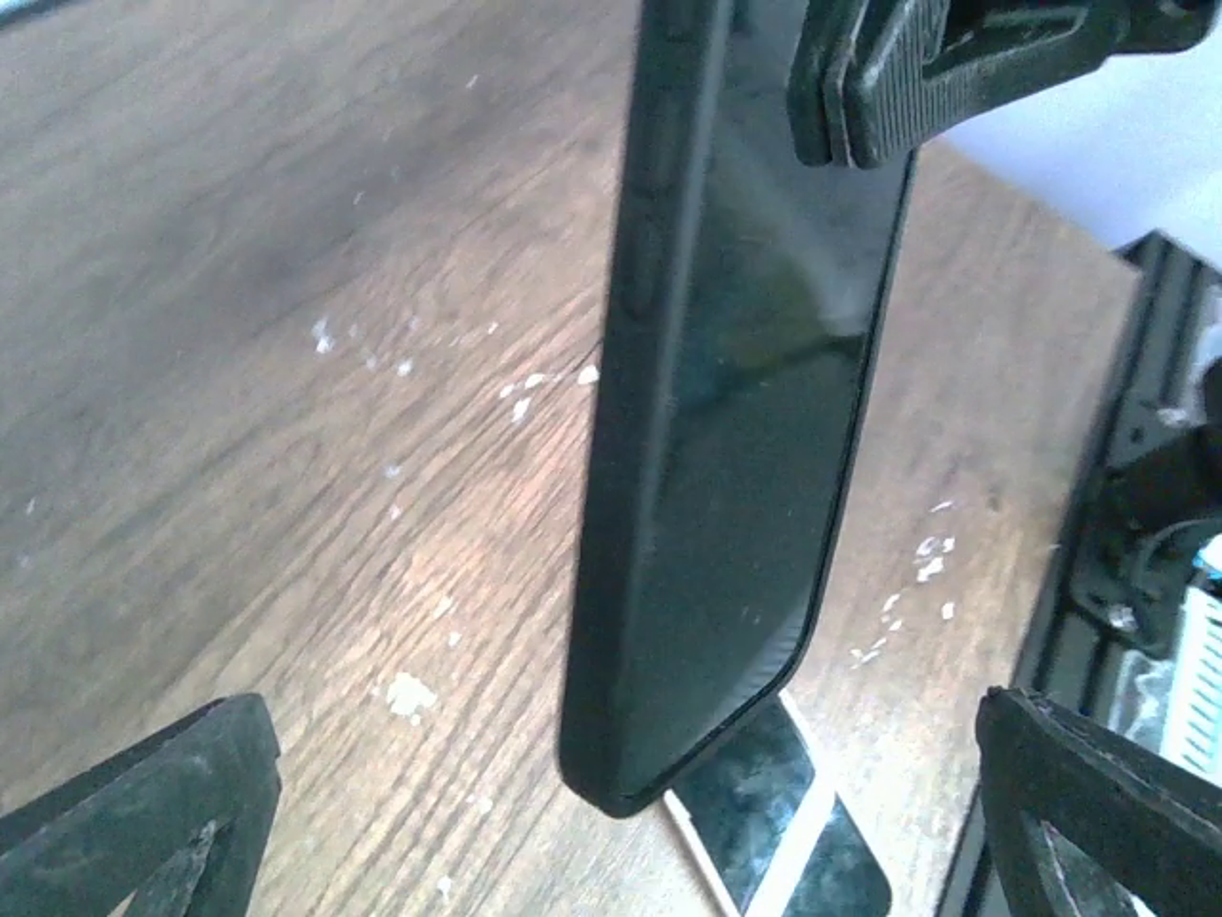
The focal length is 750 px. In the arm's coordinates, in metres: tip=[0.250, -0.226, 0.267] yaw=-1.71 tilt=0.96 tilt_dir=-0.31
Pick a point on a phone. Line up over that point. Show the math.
Phone: pixel (778, 849)
Spot straight below the gripper: (601, 753)
Offset right in the image ≈ 0.131 m
Offset up in the image ≈ -0.004 m
Image right, in the arm's axes = (cos(yaw), sin(yaw)) = (cos(-1.71), sin(-1.71)) = (-0.139, -0.990)
Image up, in the arm's axes = (-sin(yaw), cos(yaw)) = (0.990, -0.139)
Move = offset right * image right + offset up * image up = 0.131 * (-0.139, -0.990) + (-0.004) * (0.990, -0.139) = (-0.022, -0.129) m
Goal = tip + move = (0.250, -0.226) + (-0.022, -0.129) = (0.228, -0.355) m
Length of the move = sqrt((-0.022)^2 + (-0.129)^2) = 0.131 m
Already lined up (within 0.02 m)? 0.131 >= 0.02, so no
